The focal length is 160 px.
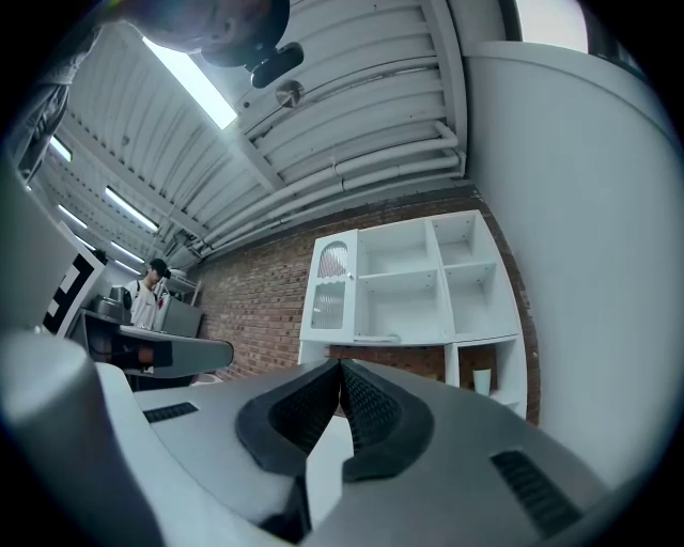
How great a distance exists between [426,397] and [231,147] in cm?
196.6

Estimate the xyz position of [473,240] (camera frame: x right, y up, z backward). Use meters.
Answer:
(0.759, 0.216, -0.773)

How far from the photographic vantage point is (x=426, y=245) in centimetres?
88.0

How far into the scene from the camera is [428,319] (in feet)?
2.650

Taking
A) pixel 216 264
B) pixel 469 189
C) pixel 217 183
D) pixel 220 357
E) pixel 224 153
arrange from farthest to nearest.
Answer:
pixel 216 264 → pixel 217 183 → pixel 224 153 → pixel 469 189 → pixel 220 357

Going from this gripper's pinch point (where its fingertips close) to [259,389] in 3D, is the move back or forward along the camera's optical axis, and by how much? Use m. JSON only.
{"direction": "back", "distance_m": 0.047}

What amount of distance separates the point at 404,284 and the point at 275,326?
42.50 inches

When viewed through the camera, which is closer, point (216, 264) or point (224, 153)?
point (224, 153)

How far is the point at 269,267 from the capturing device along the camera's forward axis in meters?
1.658

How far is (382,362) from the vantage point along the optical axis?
866 mm

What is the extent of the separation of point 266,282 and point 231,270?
91.7 centimetres

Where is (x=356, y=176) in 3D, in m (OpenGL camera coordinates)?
(0.120, 0.897, -1.289)

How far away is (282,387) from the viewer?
64 millimetres

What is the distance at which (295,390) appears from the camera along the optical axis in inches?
2.46

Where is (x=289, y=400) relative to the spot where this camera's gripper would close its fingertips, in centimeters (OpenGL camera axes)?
(-1.6, 0.1, 4.9)

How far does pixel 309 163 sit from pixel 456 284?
1712 mm

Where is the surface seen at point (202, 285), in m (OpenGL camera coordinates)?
(-2.438, -0.134, -2.286)

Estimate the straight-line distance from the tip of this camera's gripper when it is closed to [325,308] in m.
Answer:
0.712

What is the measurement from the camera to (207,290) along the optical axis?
6.961 ft

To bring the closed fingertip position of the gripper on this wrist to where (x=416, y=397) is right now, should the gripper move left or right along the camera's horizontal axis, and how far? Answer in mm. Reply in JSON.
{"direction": "right", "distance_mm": 42}

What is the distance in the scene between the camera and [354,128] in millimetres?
1143

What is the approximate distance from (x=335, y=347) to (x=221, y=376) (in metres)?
1.351

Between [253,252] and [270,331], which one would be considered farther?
[253,252]

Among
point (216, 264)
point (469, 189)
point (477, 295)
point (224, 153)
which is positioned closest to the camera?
point (477, 295)

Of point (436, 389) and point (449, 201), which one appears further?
point (449, 201)

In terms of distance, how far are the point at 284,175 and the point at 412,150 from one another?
1338 millimetres

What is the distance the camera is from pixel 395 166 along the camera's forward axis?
1149mm
